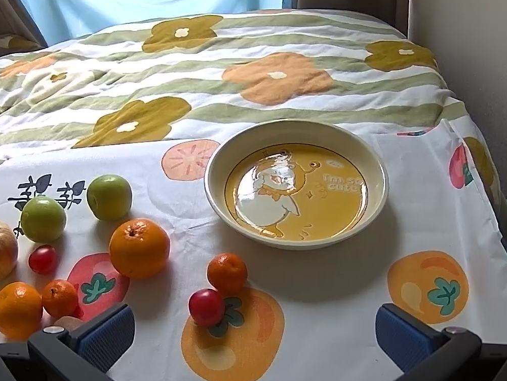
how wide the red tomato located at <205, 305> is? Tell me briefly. Maybe 0.031 m.
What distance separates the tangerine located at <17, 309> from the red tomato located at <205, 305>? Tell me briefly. Estimated: 0.184 m.
